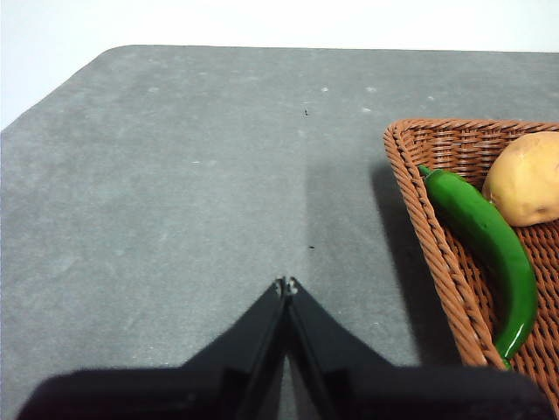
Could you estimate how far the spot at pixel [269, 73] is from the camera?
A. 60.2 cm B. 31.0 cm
A.

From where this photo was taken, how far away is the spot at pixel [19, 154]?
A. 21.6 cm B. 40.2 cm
B.

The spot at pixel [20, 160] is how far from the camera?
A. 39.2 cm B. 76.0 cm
A.

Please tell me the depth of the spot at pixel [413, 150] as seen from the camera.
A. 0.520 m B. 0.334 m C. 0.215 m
B.

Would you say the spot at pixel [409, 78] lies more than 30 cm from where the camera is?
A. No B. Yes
B.

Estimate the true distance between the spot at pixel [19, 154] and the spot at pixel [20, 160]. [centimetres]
1.4 cm.

